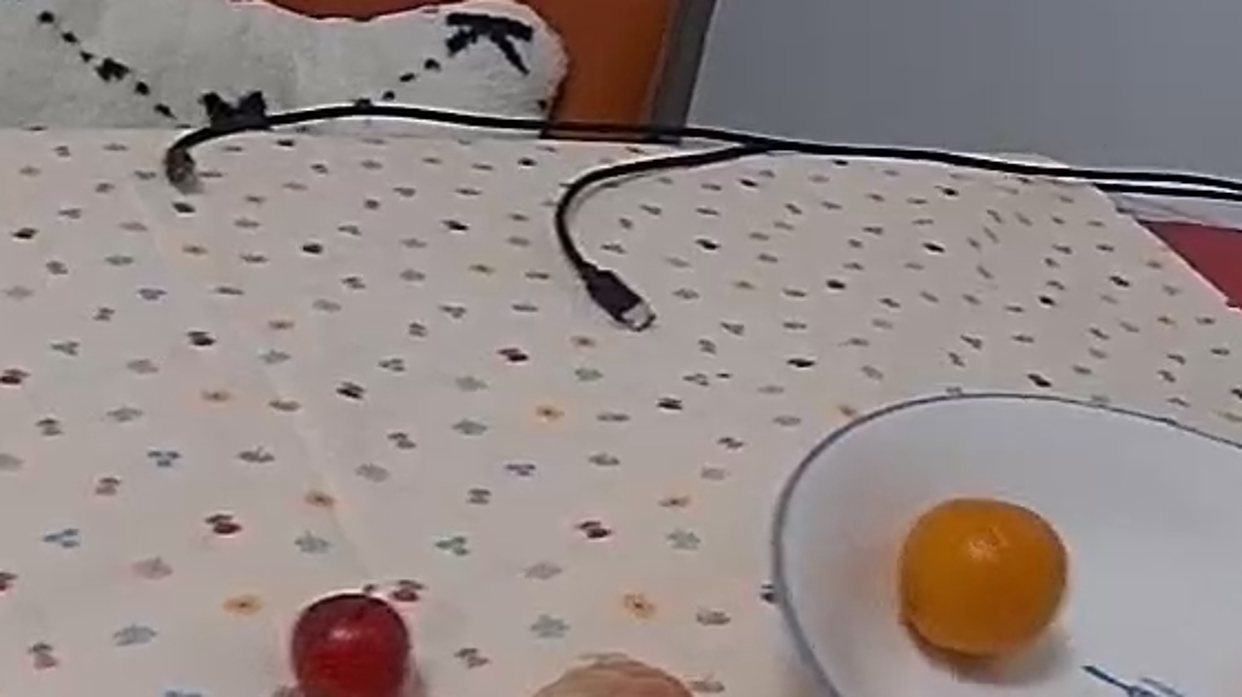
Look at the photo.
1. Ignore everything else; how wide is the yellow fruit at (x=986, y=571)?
About 0.037 m
